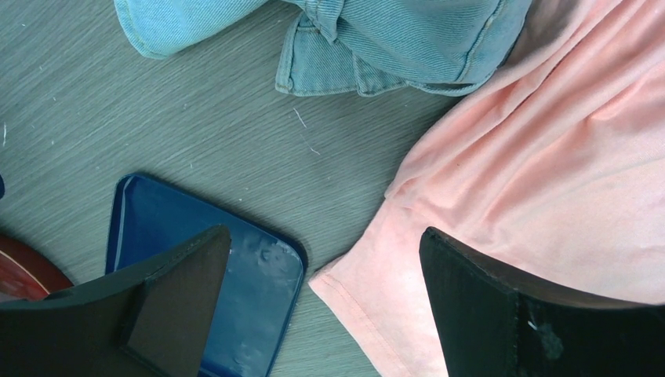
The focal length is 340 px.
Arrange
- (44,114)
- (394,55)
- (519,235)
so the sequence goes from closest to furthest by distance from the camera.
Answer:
(394,55)
(519,235)
(44,114)

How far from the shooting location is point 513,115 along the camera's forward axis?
19.6cm

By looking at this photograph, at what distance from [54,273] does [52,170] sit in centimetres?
11.3

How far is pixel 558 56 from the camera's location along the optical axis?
17.3 cm

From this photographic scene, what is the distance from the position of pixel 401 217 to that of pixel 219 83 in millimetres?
168

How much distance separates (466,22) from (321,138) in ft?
0.43

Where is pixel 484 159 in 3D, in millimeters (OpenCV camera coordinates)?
(97, -20, 211)

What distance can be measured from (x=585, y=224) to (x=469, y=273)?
0.17 m

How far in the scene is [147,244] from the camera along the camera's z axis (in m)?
0.32

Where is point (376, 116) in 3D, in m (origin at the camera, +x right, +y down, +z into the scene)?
(0.033, -0.052, 0.233)

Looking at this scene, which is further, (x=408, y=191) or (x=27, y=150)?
(x=27, y=150)

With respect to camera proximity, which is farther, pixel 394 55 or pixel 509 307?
pixel 394 55

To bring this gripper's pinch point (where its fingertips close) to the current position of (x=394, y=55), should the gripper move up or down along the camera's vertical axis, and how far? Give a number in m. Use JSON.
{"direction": "up", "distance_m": 0.086}

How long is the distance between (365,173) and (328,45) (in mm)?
91

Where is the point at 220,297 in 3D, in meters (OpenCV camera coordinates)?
(-0.099, 0.096, 0.311)

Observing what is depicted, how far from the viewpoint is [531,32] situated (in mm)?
185

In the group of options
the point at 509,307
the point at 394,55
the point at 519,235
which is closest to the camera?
the point at 509,307

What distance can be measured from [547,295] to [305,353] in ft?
0.89

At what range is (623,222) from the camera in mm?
206

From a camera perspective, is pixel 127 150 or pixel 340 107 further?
pixel 127 150

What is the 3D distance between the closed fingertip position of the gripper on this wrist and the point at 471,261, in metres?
0.07

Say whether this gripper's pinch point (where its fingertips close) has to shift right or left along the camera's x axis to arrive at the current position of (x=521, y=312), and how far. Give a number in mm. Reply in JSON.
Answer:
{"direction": "right", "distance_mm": 44}

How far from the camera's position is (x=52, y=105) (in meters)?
0.31

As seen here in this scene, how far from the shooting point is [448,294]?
115 mm

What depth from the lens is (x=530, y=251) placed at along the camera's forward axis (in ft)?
0.74

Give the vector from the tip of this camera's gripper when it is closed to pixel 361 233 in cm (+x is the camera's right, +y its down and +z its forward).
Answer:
(2.8, 1.3, 11.0)

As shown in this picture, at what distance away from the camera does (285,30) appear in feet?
0.77
